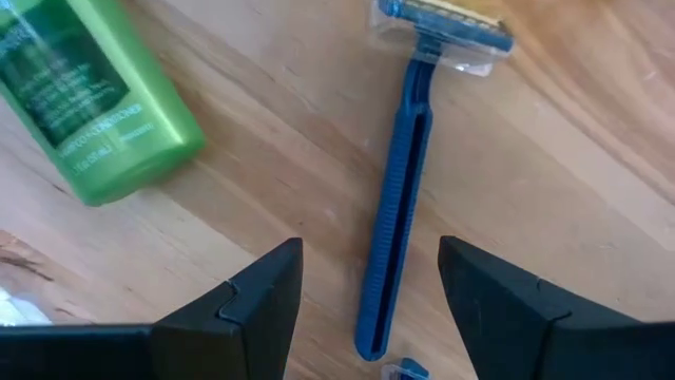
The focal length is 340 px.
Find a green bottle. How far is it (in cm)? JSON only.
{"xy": [78, 90], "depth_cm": 8.2}
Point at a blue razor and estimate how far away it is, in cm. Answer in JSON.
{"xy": [399, 211], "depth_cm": 10.5}
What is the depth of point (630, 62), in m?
0.098
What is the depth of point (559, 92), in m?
0.100
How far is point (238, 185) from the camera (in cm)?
10.7
